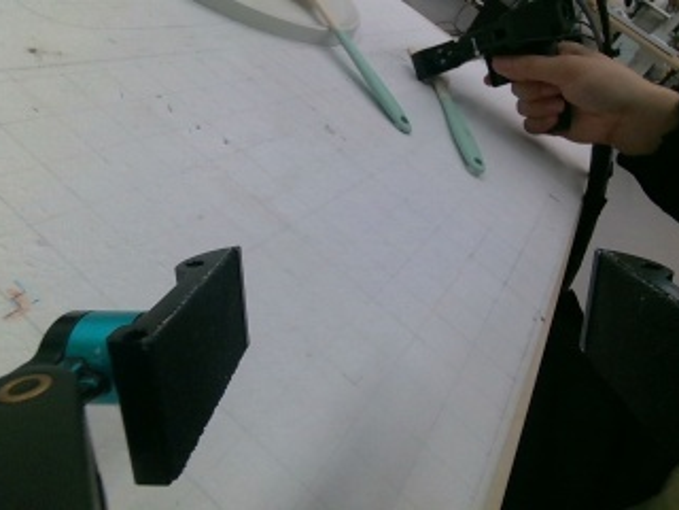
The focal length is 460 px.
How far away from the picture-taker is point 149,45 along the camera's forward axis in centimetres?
25.9

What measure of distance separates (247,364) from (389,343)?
2.34 inches

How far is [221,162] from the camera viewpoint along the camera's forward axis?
21.7 centimetres

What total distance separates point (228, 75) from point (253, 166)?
0.083m

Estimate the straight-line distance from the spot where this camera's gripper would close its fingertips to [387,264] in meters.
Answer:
0.105

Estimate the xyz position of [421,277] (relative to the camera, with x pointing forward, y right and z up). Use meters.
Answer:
(0.222, 0.040, -0.011)

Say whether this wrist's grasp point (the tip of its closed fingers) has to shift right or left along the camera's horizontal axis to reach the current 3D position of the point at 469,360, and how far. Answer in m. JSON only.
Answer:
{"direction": "right", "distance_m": 0.039}

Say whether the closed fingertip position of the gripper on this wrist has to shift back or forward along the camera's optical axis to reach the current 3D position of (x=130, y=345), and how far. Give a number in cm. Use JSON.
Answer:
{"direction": "back", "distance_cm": 4.8}

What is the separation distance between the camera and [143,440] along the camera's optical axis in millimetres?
69

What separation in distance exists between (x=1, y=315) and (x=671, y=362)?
159 millimetres

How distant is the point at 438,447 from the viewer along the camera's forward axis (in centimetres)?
16.0

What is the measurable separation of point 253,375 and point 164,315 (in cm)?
8.4

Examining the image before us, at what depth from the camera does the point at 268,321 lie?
6.59 inches

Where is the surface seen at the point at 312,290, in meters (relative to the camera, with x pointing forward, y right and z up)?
(0.187, -0.010, -0.014)

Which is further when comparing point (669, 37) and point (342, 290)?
point (669, 37)

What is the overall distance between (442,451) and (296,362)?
61 mm

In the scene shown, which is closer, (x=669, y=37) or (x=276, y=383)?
(x=276, y=383)

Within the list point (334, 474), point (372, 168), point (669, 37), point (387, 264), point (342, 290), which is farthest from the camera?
point (669, 37)

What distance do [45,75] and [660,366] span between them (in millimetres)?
244

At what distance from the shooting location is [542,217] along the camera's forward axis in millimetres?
331

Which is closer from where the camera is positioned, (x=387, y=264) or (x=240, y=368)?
(x=240, y=368)

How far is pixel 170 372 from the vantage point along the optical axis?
0.070 metres

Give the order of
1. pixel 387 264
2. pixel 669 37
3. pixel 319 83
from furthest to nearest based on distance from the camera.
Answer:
pixel 669 37
pixel 319 83
pixel 387 264

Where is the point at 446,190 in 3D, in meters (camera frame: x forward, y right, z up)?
(0.295, 0.070, 0.042)

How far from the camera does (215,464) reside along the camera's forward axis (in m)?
0.128

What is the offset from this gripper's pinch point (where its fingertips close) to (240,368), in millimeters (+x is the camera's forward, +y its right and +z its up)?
(38, -49, -29)

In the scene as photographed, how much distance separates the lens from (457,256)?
248 mm
